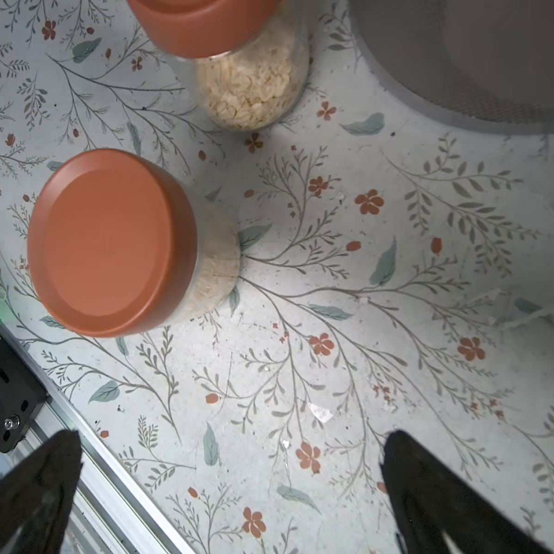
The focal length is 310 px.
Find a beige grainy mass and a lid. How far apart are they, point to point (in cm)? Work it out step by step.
Beige grainy mass: at (249, 83), depth ≈ 18.8 cm
Lid: at (111, 237), depth ≈ 13.5 cm
Difference across the image ≈ 11.2 cm
Depth difference = 18.8 − 13.5 = 5.3 cm
Total distance = √(difference across the image² + depth difference²) = √(11.2² + 5.3²) = 12.4 cm
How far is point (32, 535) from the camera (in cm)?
7.8
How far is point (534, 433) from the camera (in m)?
0.180
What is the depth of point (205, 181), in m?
0.244
